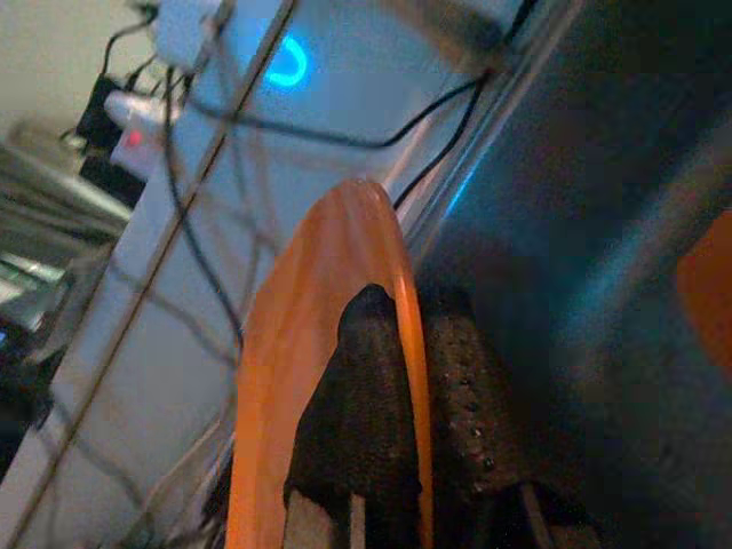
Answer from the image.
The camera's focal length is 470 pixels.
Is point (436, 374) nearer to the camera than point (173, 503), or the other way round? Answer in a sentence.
Point (436, 374) is in front.
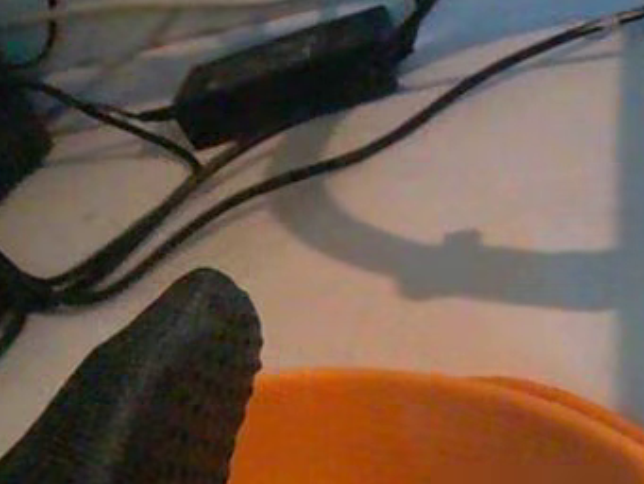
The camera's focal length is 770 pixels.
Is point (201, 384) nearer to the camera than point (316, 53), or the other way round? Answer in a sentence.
Point (201, 384) is in front.
